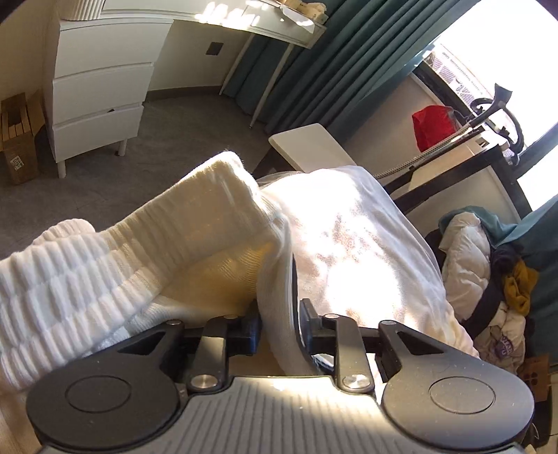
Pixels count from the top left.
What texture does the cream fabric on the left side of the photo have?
Ribbed, with raised lines
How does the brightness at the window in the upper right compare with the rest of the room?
The window is much brighter, with parts washed out to white.
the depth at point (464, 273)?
Close to 74.8 centimetres.
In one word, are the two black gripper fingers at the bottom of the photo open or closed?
Open
